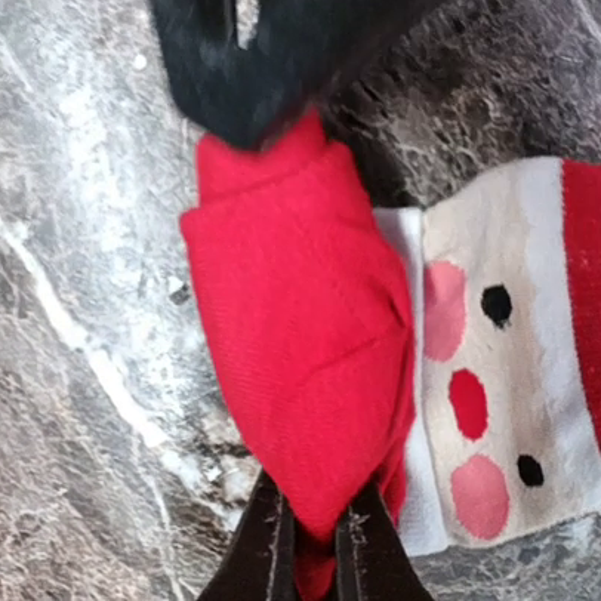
Operator: Straight-line distance, gripper fingertips to the red fabric sock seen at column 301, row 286? A rough figure will do.
Robot: Roughly 5 centimetres
